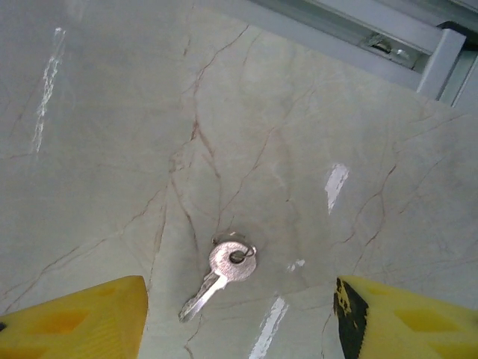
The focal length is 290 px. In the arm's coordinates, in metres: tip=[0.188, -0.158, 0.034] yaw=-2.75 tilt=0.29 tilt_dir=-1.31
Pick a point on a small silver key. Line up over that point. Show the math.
Small silver key: pixel (221, 271)
Where the gripper would land: (237, 256)
Offset right in the picture ≈ -0.006 m
Offset up in the picture ≈ -0.007 m
Picture right, in the arm's axes = (cos(yaw), sin(yaw)) = (cos(-2.75), sin(-2.75)) = (-0.924, -0.382)
Picture up, in the arm's axes = (-sin(yaw), cos(yaw)) = (0.382, -0.924)
Move = offset right * picture right + offset up * picture up = -0.006 * (-0.924, -0.382) + (-0.007) * (0.382, -0.924) = (0.003, 0.009) m
Goal = tip + move = (0.188, -0.158) + (0.003, 0.009) = (0.191, -0.149) m
Length of the move = sqrt(0.003^2 + 0.009^2) = 0.009 m
Lined up before the move (within 0.02 m)? 0.009 < 0.02, so yes
